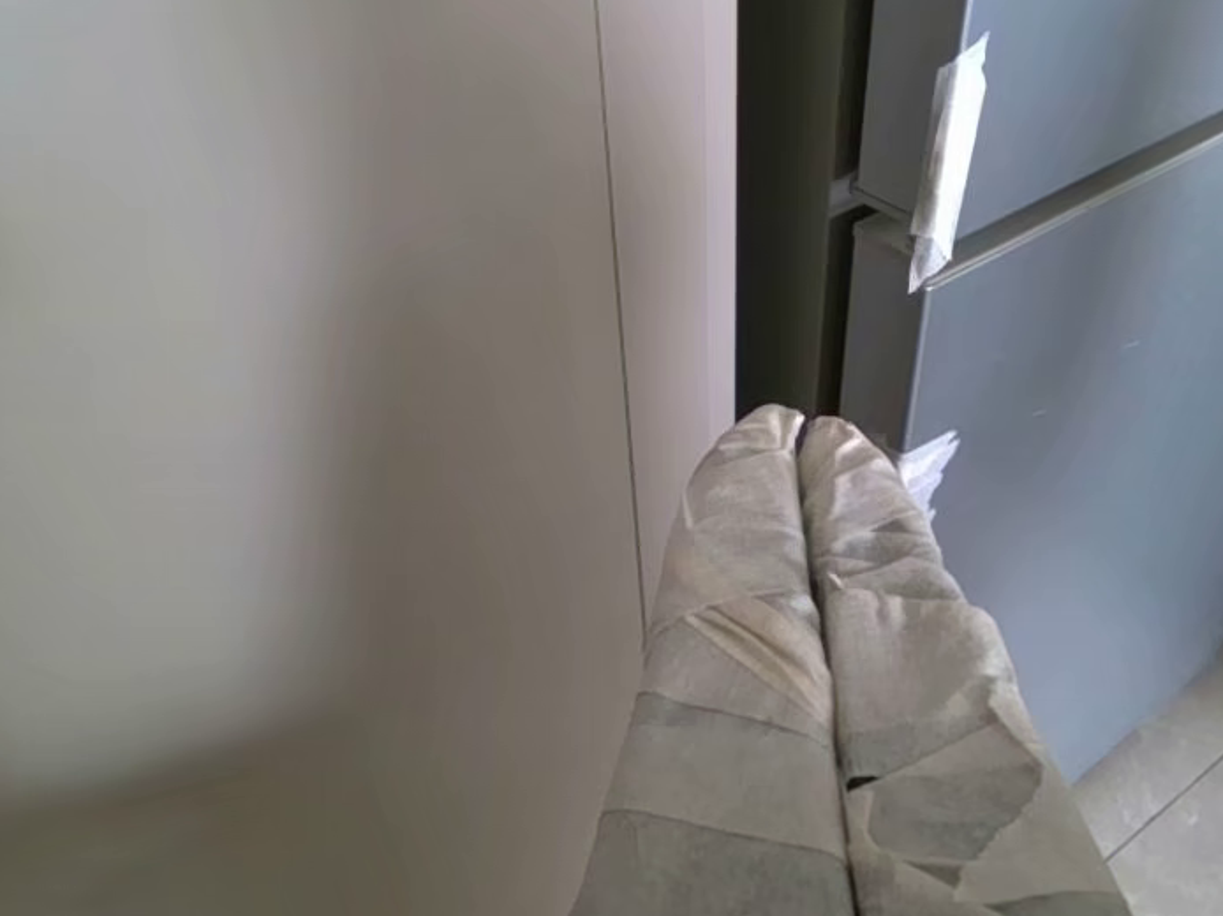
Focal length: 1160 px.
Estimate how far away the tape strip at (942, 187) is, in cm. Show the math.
True span ≈ 10.3 cm
Edge pixels: (925, 287), (968, 45)
Span in pixels = √((968 - 925)² + (287 - 45)²) = 246 px
Distance from the camera = focal length · true span / span in pixels = 1160 · 10.3 / 246 = 48.6 cm
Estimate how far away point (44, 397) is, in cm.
36.5
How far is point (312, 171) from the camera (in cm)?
38.1
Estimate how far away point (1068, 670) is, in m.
0.936
